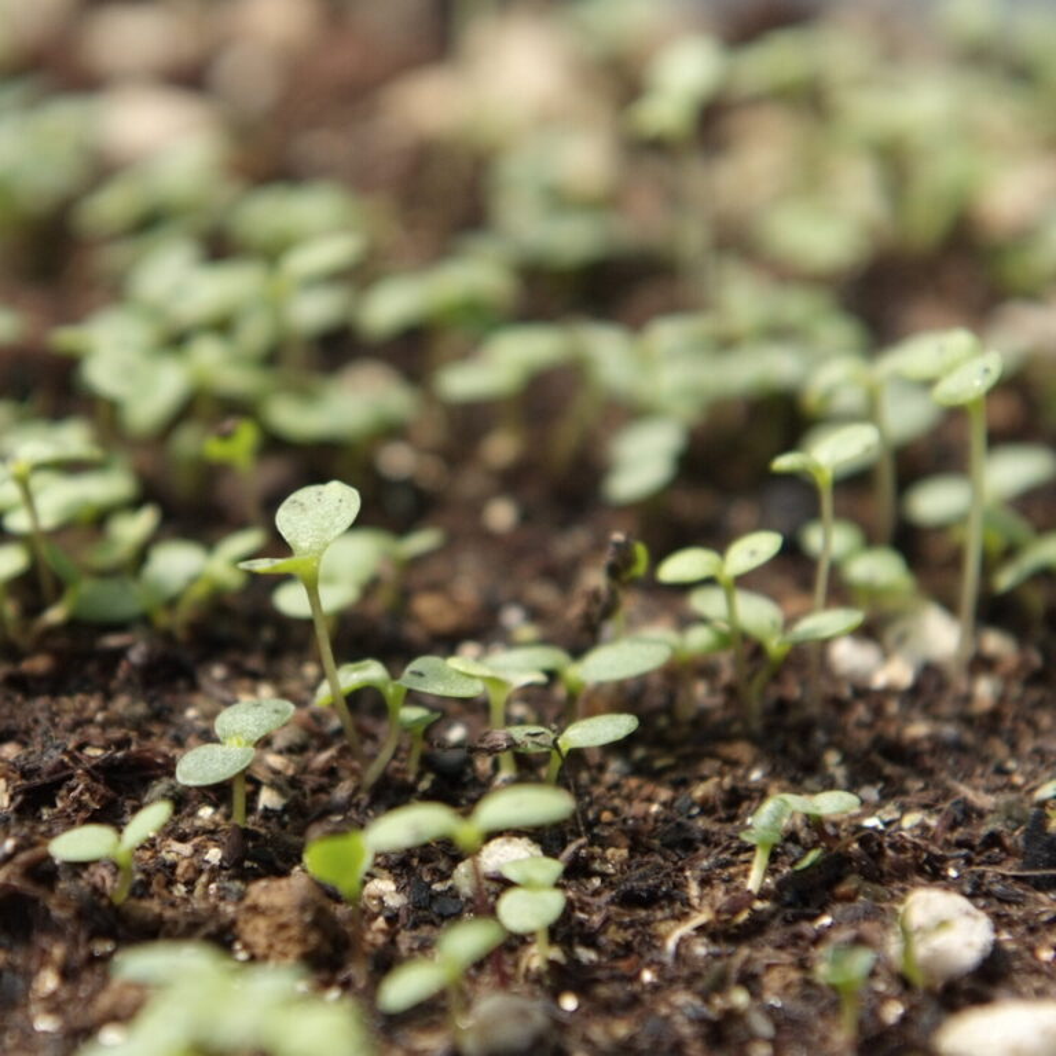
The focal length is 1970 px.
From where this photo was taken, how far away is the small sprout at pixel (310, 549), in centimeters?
The camera is 14.7 cm from the small sprout at pixel (310, 549).
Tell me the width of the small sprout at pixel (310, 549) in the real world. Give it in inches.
Looks like 0.4 in.
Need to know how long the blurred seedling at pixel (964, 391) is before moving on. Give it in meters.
Best guess, 0.029 m.
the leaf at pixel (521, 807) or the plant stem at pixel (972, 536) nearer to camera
The leaf sits closer.
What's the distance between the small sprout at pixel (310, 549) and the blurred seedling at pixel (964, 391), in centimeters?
5.2 cm
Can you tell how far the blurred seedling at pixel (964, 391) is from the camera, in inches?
I'd estimate 6.0 in.
